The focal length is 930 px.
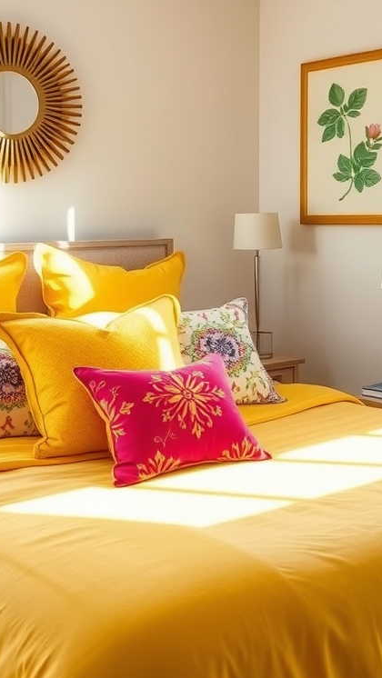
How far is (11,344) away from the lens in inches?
110

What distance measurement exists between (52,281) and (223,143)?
4.35ft

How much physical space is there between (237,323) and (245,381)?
25 cm

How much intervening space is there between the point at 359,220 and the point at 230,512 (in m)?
2.23

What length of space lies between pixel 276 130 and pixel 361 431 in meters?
2.00

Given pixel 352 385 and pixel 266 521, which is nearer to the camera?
pixel 266 521

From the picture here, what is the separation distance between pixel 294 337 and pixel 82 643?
120 inches

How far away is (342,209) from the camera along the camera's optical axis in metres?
4.19

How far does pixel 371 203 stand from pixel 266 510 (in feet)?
7.19

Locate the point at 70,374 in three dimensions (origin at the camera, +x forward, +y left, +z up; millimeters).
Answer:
(2744, 353, -105)

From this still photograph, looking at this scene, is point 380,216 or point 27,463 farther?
point 380,216

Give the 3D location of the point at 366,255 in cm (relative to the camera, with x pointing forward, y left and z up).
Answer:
(413, -78, 37)

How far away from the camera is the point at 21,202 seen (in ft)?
12.4

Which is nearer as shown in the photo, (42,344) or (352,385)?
(42,344)

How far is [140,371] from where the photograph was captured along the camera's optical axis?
2.74 meters

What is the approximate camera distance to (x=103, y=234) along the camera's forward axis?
404 centimetres

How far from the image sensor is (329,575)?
6.08ft

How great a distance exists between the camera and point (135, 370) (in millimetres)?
2814

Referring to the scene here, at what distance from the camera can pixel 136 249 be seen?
4031 mm

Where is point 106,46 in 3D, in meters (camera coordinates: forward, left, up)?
(3.96, 0.36, 1.25)

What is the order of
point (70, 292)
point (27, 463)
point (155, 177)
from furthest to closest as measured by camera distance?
point (155, 177) → point (70, 292) → point (27, 463)

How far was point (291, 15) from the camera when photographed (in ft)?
14.2

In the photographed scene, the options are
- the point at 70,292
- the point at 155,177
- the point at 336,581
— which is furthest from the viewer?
the point at 155,177
